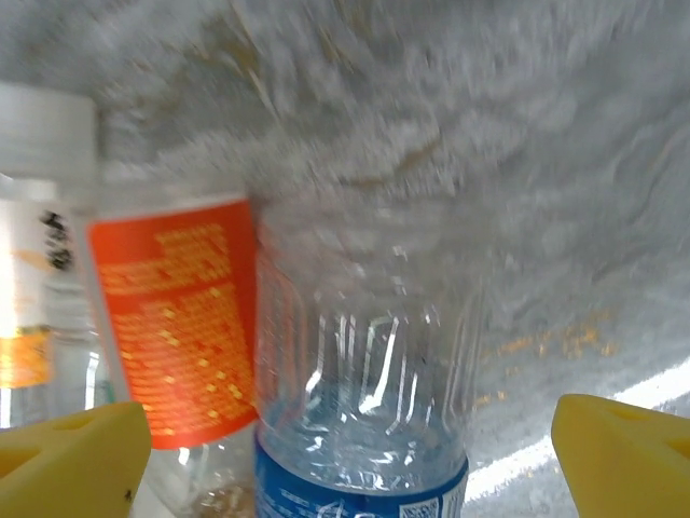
(1) Suppose the frame were flipped horizontally; would the white cap @ column 46, row 124 then be leftward of the bottle @ column 370, row 315?
Solution: no
(2) If only the right half of the picture were blacked out, would the white cap @ column 46, row 124 be mostly blacked out too?
Solution: no
